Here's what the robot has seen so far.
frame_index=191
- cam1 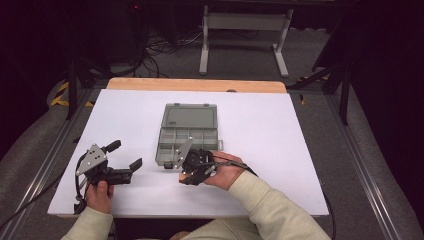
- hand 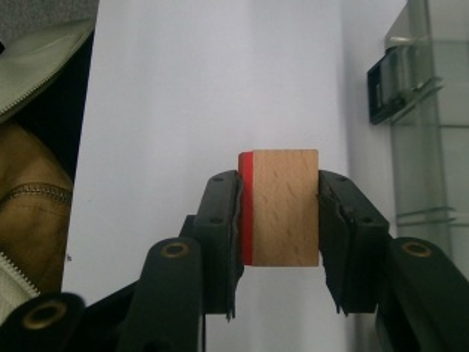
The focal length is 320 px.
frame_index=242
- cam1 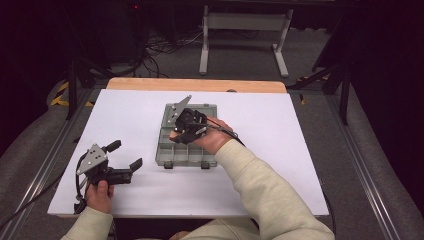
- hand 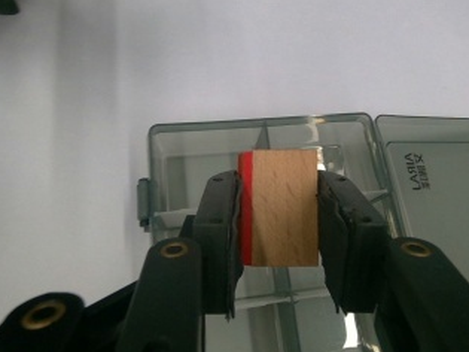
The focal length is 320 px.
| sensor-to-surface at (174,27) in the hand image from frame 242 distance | 250 mm |
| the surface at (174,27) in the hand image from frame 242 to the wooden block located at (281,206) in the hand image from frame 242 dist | 214 mm |
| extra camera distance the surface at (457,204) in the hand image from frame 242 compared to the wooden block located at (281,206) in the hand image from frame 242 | 130 mm |
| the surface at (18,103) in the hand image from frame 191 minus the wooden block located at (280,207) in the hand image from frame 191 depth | 117 mm |
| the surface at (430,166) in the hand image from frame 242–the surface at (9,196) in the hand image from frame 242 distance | 271 mm |
